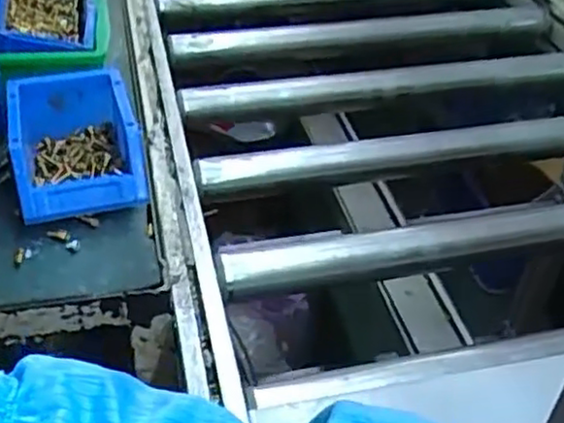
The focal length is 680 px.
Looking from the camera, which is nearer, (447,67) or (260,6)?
(447,67)

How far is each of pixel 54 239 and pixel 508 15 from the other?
0.836 meters

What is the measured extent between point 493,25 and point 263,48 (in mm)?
372

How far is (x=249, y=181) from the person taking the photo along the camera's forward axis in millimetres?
753

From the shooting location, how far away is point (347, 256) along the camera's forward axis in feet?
2.153

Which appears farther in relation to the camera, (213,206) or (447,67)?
(447,67)

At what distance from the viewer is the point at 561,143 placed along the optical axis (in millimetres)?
860

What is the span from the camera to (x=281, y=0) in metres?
1.163

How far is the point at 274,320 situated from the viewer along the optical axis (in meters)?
1.343

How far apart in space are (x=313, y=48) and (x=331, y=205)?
327 millimetres

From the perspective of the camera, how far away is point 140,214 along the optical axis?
61.0cm

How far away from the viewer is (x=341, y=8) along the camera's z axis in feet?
3.954

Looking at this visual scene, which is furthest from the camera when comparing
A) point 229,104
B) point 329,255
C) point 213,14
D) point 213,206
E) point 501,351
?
point 213,14

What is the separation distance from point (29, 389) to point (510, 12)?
1038 millimetres

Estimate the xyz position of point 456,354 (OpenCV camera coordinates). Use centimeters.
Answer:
(14.6, 11.9, 57.1)

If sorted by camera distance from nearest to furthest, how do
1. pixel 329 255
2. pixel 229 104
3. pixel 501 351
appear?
pixel 501 351
pixel 329 255
pixel 229 104

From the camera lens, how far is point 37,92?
66.5 centimetres

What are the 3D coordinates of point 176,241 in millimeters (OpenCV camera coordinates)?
(-97, 27, 625)

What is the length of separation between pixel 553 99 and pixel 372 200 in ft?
1.221

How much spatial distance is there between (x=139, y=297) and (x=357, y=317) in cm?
78.6

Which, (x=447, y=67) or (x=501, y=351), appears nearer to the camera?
(x=501, y=351)

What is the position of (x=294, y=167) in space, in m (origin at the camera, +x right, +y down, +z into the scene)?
(0.014, -0.049, 0.762)

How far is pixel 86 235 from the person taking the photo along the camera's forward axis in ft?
1.980
